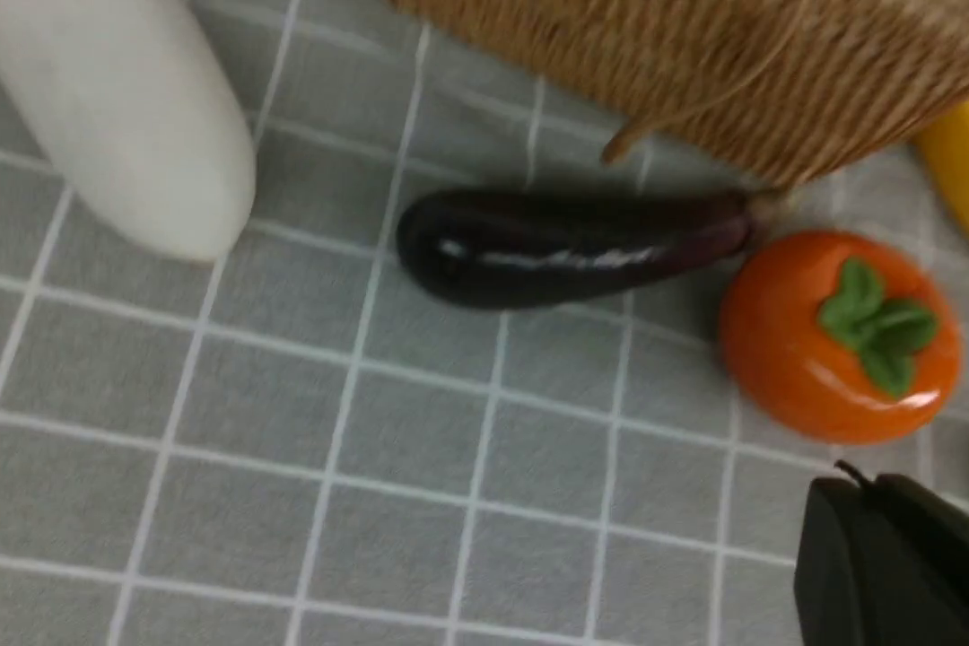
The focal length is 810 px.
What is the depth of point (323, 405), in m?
0.267
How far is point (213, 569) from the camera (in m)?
0.245
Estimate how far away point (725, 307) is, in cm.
30.3
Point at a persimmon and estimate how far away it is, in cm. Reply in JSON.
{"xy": [840, 339], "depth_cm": 27.6}
